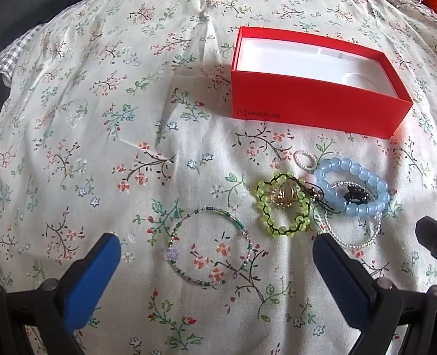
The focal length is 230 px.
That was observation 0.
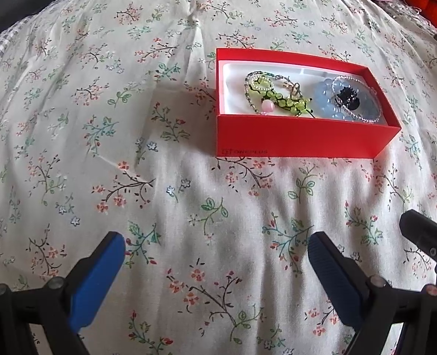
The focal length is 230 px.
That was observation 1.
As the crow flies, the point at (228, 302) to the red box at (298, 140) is 5.7 inches.
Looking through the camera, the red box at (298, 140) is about 7.3 inches away.
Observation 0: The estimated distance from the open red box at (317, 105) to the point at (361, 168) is 2.9 inches.
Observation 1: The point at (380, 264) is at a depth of 6.3 inches.
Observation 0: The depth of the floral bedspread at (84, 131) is 8.9 inches.
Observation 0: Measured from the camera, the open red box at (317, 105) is 7.1 inches away.
